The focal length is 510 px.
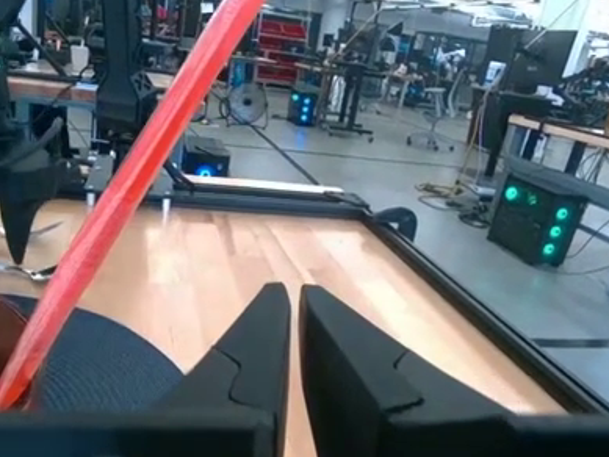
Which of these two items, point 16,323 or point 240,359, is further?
point 16,323

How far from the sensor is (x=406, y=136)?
5.070 meters

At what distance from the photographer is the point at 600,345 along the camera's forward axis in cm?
261.0

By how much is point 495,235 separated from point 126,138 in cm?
330.8

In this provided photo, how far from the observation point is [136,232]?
0.643m

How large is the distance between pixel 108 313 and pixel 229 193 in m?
0.405

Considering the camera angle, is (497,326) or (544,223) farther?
(544,223)

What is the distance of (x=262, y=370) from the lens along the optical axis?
0.221 feet

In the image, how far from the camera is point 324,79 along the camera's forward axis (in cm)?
480.5

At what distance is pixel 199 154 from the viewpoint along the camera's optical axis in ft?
8.782

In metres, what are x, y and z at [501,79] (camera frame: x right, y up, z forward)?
(1.498, 1.151, 4.099)

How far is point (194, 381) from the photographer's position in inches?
2.49

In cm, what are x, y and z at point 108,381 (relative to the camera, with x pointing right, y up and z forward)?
(-14.4, -11.3, 35.6)

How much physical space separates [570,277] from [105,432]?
11.881ft

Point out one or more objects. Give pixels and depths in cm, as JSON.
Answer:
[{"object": "red straw", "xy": [149, 154], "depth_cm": 9.3}]

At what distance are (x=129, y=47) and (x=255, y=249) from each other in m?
0.298

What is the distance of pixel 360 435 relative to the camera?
6.9 cm

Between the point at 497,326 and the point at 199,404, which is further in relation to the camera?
the point at 497,326
